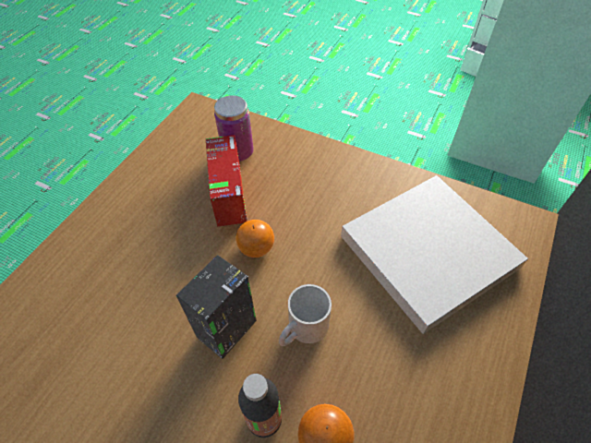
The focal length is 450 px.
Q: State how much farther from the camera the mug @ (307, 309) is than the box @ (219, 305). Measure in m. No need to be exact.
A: around 0.17 metres
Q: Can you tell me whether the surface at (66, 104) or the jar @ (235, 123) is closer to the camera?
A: the jar @ (235, 123)
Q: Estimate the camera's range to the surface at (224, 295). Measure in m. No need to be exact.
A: around 0.65 metres
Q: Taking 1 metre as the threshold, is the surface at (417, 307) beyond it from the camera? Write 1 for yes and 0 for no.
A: 0
